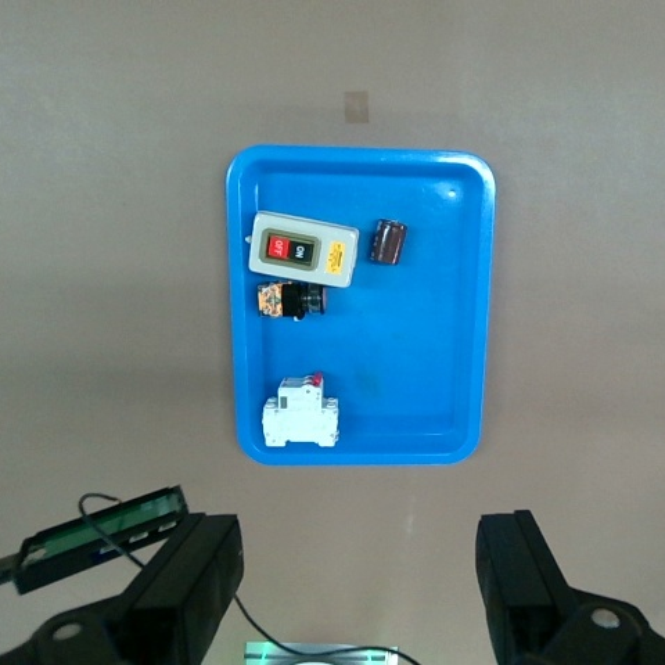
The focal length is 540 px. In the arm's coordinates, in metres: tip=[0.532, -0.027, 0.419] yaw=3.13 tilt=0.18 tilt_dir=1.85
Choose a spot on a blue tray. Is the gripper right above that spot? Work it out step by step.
Blue tray: pixel (396, 345)
Spot straight below the gripper: (362, 296)
Gap right in the image ≈ 0.036 m
Gap up in the image ≈ -0.056 m
Image right, in the arm's axes = (cos(yaw), sin(yaw)) = (cos(3.13), sin(3.13)) = (-1.000, 0.012)
Image up, in the arm's axes = (-sin(yaw), cos(yaw)) = (-0.012, -1.000)
Move = gap right · image right + gap up · image up = 0.036 · (-1.000, 0.012) + (-0.056) · (-0.012, -1.000) = (-0.035, 0.056) m
Goal = tip + move = (0.532, -0.027) + (-0.035, 0.056) = (0.497, 0.029) m
Distance to move = √((-0.035)² + 0.056²) = 0.066 m
Lined up (within 0.02 m)? 0.066 ≥ 0.02, so no
